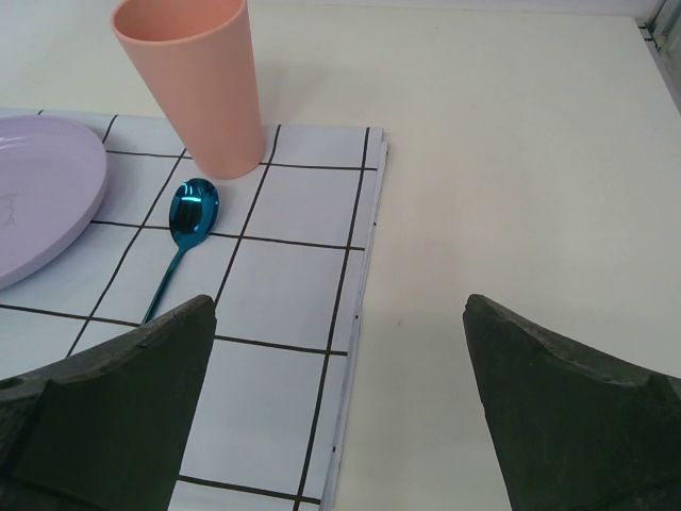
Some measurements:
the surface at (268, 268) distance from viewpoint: 30.2 cm
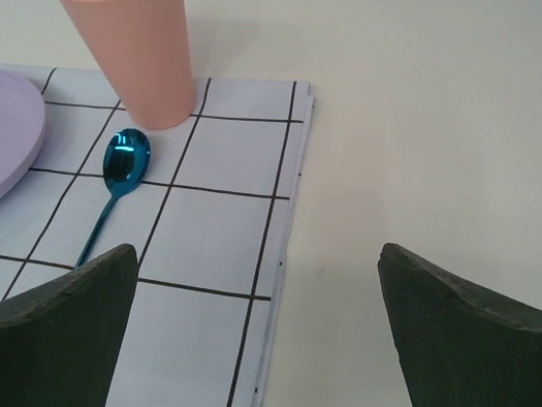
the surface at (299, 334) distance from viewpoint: 24.8 cm
